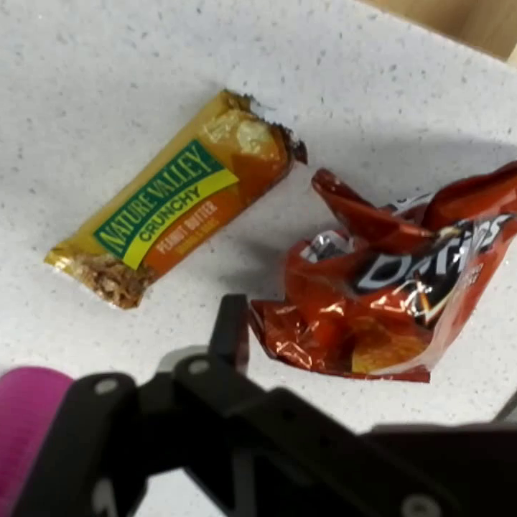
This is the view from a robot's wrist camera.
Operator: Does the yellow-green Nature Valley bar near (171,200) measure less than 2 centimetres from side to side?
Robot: Nope
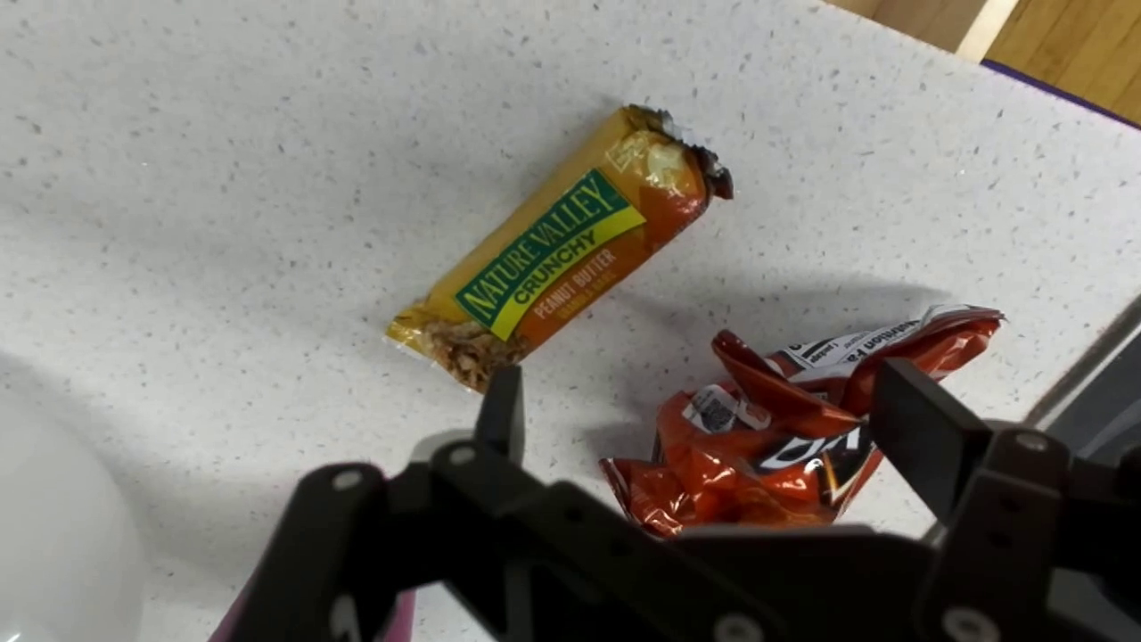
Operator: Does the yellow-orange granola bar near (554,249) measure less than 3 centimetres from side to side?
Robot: Nope
